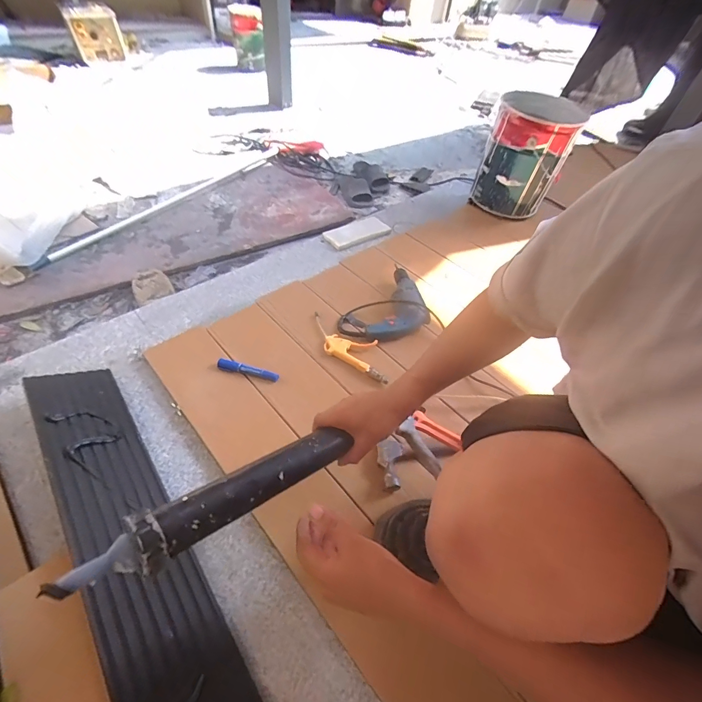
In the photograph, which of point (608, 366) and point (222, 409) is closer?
point (608, 366)

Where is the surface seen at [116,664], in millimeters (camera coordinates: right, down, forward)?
(-295, 394, 456)

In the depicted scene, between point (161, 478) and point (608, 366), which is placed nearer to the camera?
point (608, 366)

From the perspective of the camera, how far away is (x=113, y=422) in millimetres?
714

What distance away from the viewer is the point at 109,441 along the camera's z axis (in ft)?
2.224

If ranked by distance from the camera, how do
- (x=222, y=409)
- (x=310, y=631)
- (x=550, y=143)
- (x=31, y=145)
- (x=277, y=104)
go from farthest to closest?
(x=277, y=104)
(x=31, y=145)
(x=550, y=143)
(x=222, y=409)
(x=310, y=631)

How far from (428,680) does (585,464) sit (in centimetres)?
49.9

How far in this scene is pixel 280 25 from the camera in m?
1.777

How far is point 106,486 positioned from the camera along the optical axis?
0.618m

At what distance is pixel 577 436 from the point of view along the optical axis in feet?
0.900

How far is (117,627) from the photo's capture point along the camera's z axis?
0.480m

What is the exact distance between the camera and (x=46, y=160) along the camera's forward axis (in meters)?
1.445

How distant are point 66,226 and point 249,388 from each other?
36.60 inches

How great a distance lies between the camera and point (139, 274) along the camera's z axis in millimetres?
1104

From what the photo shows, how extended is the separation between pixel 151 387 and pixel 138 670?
50.6 cm

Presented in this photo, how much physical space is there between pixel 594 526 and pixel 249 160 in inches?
73.39

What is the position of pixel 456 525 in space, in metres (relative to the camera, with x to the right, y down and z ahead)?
(0.069, 0.114, 0.236)

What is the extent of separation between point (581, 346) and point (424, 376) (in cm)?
24.8

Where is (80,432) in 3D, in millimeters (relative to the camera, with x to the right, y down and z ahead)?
(-497, 149, 665)

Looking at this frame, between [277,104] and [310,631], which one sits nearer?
[310,631]

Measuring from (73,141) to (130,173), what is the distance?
0.266 m

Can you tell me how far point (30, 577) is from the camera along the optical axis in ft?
1.773

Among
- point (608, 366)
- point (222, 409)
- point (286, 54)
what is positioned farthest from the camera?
point (286, 54)
